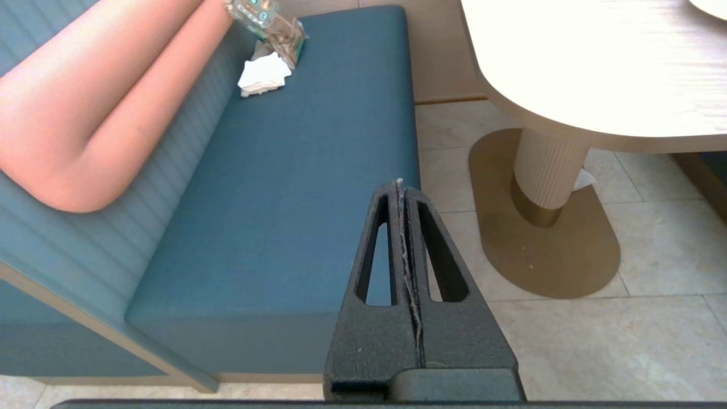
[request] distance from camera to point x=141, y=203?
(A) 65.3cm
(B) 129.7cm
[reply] A
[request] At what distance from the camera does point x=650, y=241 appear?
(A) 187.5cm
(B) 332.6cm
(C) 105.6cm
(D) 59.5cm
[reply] C
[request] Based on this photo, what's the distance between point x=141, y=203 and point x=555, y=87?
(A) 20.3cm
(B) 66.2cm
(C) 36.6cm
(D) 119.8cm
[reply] B
